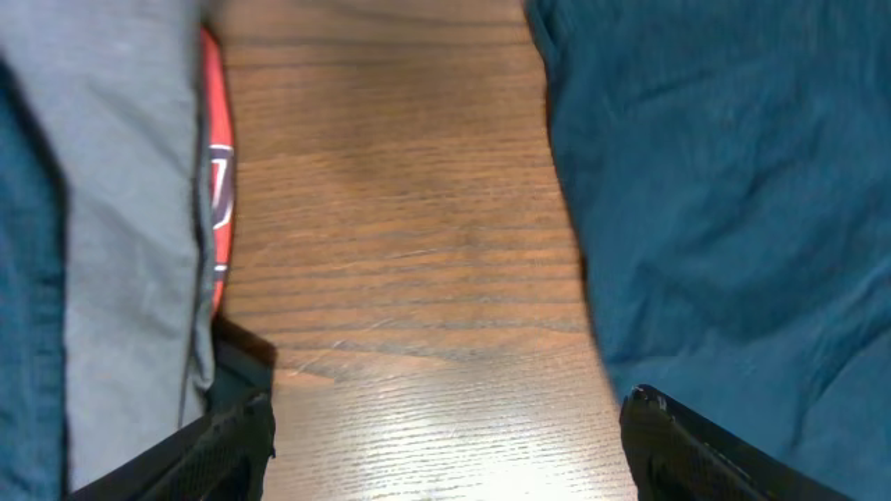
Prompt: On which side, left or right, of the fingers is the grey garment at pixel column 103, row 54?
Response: left

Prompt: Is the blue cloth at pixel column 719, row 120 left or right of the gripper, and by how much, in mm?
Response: right: 176 mm

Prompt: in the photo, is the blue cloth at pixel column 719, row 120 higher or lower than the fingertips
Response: higher

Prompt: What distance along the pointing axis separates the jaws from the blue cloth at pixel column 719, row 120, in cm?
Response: 23.0 cm

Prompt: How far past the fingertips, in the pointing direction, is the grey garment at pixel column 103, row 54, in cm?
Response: 17.7 cm

